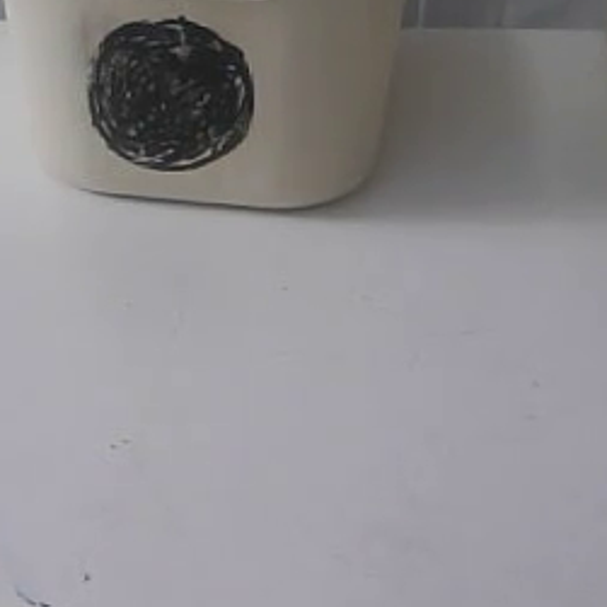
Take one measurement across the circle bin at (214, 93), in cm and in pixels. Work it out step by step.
Real span ≈ 14.7 cm
Edge pixels: (22, 65), (390, 65)
Span in pixels = 390 − 22 = 368 px
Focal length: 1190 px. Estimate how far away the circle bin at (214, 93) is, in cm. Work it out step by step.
Depth = focal length × real span ÷ span in pixels = 1190 × 14.7 ÷ 368 = 47.5 cm
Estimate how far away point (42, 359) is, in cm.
42.1
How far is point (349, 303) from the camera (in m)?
0.455
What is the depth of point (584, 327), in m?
0.445
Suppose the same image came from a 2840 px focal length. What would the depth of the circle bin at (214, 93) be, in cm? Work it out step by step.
Depth = focal length × real span ÷ span in pixels = 2840 × 14.7 ÷ 368 = 113.4 cm
